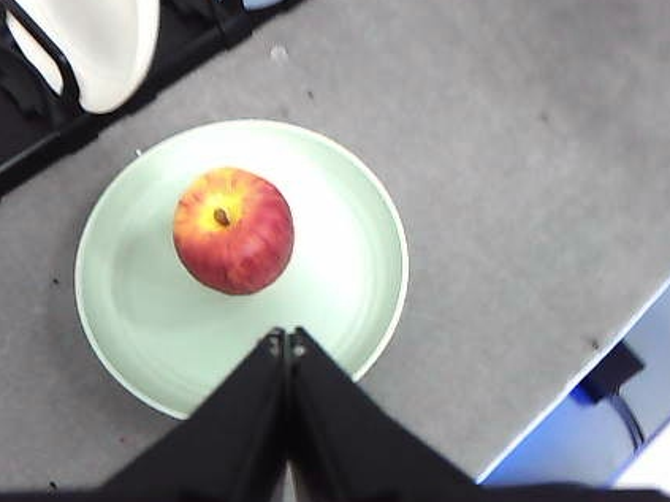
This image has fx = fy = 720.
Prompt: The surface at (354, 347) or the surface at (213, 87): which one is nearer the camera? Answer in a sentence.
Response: That would be the surface at (354, 347).

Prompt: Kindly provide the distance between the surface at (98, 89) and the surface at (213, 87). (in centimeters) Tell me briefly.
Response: 8.5cm or so.

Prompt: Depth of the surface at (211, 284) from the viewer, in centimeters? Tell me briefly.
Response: 41.1cm from the camera.

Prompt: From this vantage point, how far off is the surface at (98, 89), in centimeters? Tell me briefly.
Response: Approximately 46.5cm.

